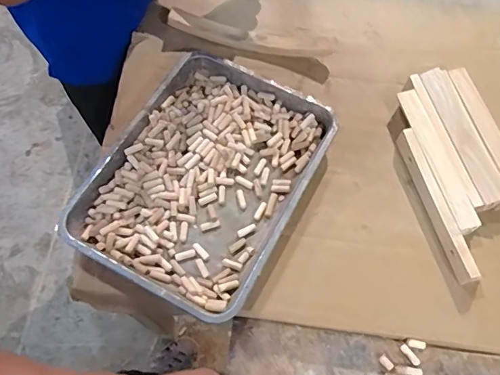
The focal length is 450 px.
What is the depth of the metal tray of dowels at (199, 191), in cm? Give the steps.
Endpoints: (294, 91), (141, 313)
Real span ≈ 42.2 cm
Span in the image = √((294 - 141)² + (313 - 91)²) = 270 px
Depth = focal length × real span / span in the image = 450 × 42.2 / 270 = 70.3 cm
